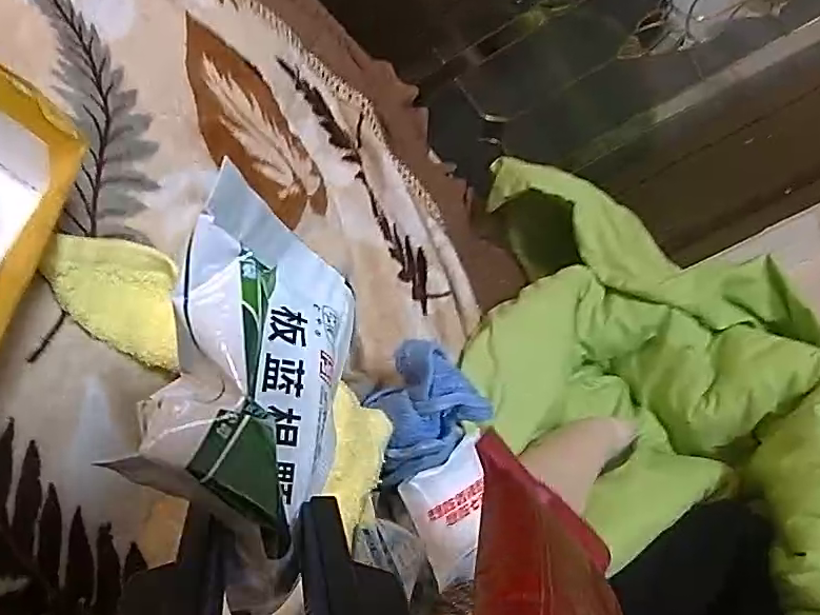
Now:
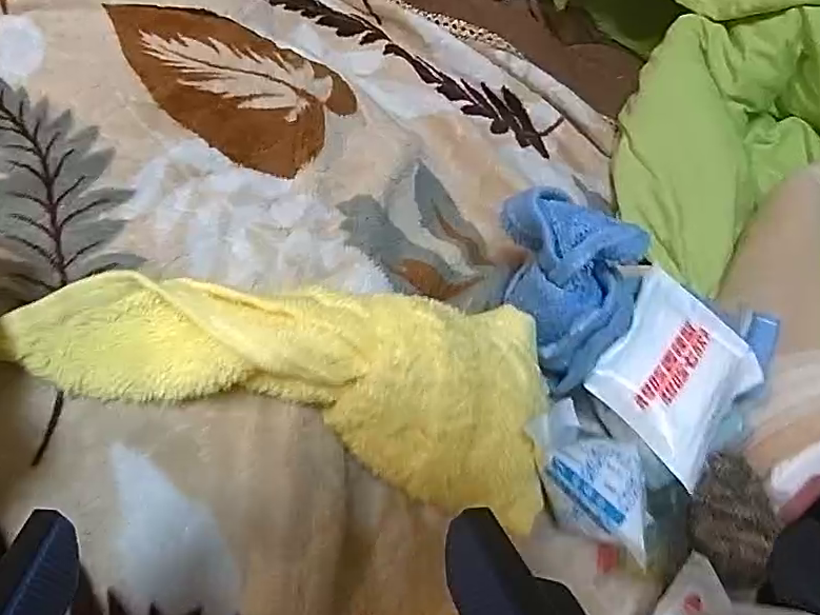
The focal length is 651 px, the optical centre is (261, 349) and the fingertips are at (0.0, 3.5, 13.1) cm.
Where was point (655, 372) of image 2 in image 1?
[449, 500]
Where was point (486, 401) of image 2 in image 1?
[352, 467]
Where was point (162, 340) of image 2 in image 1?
[156, 316]
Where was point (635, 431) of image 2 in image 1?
[419, 534]
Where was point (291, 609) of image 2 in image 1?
[170, 553]
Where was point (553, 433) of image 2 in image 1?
[372, 508]
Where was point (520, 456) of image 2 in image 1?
[355, 512]
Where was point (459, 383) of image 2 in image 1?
[343, 446]
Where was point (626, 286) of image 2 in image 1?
[456, 436]
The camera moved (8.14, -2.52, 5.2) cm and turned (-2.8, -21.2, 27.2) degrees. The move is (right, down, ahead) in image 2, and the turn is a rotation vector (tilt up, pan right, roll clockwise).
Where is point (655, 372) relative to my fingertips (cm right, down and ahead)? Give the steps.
Same point in image 1: (449, 500)
Lens distortion: too large to triangulate
Depth: about 22.7 cm
Right of the camera: about 15.8 cm
Down from the camera: about 0.9 cm
Offset = (right, down, depth) - fingertips = (15.8, 0.9, 22.7) - (0.0, 3.5, 13.1) = (15.8, -2.6, 9.6) cm
Between the fingers? no
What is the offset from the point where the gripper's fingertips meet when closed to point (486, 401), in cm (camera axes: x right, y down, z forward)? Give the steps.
Same point in image 1: (352, 467)
Lens distortion: small
Corrected for the turn = (352, 467) rotated by (2.8, 21.2, -27.2) degrees = (659, 326)
Parallax in x = 659 - 486 = 173 px
Pixels from centre = 659 - 261 = 398 px
Depth = (focal length * move right - pixels from centre * move ahead) / parallax = (651 * 8.14 - 398 * 5.2) / 173 = (5299.14 - 2069.6) / 173 = 3229.54 / 173 = 18.7 cm
Right of the camera: about 6.8 cm
Down from the camera: about 1.6 cm
Offset = (right, down, depth) - fingertips = (6.8, 1.6, 18.7) - (0.0, 3.5, 13.1) = (6.8, -1.9, 5.6) cm
Between the fingers? no
